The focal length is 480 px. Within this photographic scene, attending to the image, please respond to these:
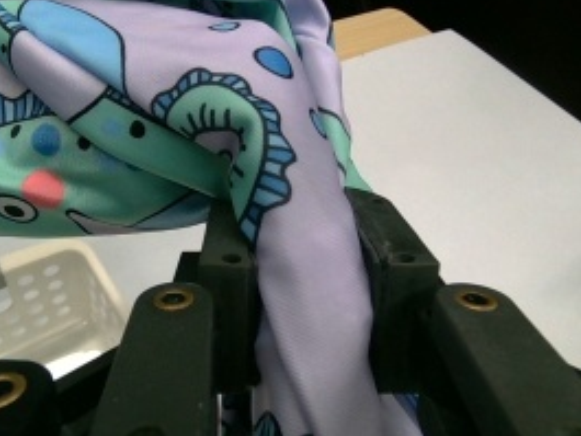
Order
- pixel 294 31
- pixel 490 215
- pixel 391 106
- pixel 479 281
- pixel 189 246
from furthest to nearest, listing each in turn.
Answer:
pixel 391 106, pixel 490 215, pixel 479 281, pixel 189 246, pixel 294 31

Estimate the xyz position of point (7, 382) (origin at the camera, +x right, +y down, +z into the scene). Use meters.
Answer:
(-0.037, 0.022, 0.060)

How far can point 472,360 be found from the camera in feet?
0.21

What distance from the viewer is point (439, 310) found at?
0.243 feet

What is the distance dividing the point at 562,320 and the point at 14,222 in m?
0.43

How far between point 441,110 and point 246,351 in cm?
53.4

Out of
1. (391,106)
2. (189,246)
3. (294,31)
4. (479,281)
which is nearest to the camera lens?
(294,31)

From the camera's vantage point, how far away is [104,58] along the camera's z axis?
0.09 m

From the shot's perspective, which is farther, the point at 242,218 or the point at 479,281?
the point at 479,281

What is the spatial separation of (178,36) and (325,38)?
0.05 metres

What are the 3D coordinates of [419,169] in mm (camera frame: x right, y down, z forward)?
(130, -49, 489)

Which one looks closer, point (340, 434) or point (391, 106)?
point (340, 434)

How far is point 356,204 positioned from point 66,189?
6.7cm

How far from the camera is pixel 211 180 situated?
105mm

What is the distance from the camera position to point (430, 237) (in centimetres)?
43.4

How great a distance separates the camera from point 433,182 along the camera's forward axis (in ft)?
1.58

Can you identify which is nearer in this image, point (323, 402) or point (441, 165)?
point (323, 402)

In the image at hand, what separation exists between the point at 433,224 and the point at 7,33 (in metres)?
0.40

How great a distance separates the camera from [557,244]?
0.47m

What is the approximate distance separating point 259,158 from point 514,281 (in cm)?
40.0

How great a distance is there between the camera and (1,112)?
0.10m

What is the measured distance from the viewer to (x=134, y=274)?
0.34 m

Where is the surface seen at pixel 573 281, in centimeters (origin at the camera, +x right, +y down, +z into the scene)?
(25.8, 5.8, 44.6)
